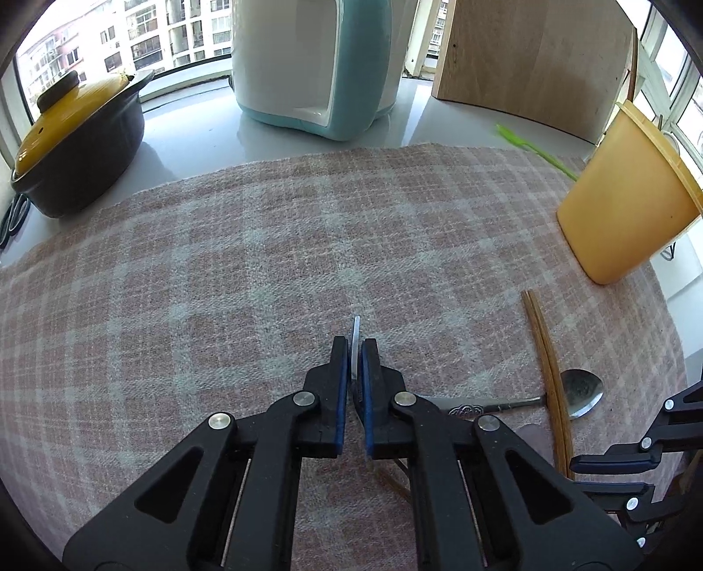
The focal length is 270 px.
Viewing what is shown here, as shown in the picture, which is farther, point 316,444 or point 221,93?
point 221,93

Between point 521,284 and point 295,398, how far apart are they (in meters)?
0.159

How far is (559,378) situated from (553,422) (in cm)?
2.8

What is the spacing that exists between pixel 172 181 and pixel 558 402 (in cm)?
30.6

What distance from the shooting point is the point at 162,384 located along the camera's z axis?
10.3 cm

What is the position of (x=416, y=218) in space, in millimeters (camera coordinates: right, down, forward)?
(42, -39, 171)

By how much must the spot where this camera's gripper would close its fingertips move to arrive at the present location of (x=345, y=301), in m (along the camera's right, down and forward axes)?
(-0.003, -0.022, 0.008)

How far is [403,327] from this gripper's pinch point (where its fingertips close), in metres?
0.028

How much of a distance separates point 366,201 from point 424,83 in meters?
0.300

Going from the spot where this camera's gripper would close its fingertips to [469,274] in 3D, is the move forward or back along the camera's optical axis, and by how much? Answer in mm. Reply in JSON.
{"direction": "forward", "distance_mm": 26}

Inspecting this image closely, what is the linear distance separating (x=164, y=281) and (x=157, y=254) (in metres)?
0.022

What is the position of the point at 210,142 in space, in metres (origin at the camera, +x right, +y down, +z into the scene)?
(-0.127, -0.121, 0.196)

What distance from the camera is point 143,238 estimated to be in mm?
139

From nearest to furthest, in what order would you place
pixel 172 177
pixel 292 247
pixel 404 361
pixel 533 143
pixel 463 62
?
pixel 404 361, pixel 292 247, pixel 172 177, pixel 463 62, pixel 533 143

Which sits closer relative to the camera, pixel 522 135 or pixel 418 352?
pixel 418 352

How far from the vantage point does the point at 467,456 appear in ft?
0.203

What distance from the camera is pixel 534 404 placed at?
120 millimetres

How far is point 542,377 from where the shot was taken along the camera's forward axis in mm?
128

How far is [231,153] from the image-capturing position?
0.618 ft

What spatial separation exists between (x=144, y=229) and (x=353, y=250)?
0.470 ft

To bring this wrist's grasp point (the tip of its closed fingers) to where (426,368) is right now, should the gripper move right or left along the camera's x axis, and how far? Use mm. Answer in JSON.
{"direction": "right", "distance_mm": 37}

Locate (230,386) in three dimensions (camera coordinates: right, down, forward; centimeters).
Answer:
(-5.7, 5.1, 11.0)

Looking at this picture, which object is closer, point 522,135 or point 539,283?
point 539,283

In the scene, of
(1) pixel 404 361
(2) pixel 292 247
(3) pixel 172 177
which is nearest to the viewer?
(1) pixel 404 361

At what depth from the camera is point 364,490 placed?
95mm

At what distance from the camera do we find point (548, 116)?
335 millimetres

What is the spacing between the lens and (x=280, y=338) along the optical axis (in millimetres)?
125
